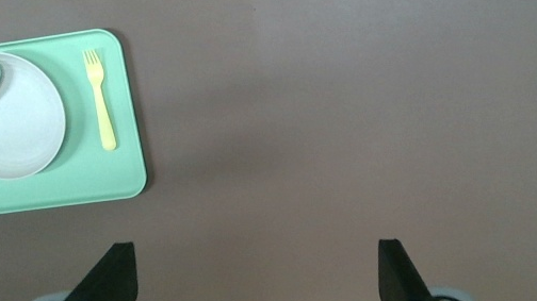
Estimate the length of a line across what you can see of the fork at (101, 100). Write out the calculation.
True size ≈ 15.7 cm
Opposite edges: (90, 50), (112, 150)
Size in the image = sqrt((112 - 90)^2 + (150 - 50)^2) = 102 px
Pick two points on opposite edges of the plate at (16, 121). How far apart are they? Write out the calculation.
True size ≈ 19.6 cm
Opposite edges: (3, 53), (3, 179)
Size in the image = 179 - 53 = 126 px
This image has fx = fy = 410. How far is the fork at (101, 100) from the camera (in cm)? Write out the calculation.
Depth = focal length * true size / size in the image = 410 * 15.7 / 102 = 63.1 cm
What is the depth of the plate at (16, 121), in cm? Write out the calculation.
Depth = focal length * true size / size in the image = 410 * 19.6 / 126 = 63.8 cm
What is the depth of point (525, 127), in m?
0.618
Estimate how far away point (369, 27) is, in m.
0.605
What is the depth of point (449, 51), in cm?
60.6
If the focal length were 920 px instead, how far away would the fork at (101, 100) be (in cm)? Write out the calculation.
Depth = focal length * true size / size in the image = 920 * 15.7 / 102 = 141.6 cm
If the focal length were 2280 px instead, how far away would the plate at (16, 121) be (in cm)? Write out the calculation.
Depth = focal length * true size / size in the image = 2280 * 19.6 / 126 = 354.7 cm
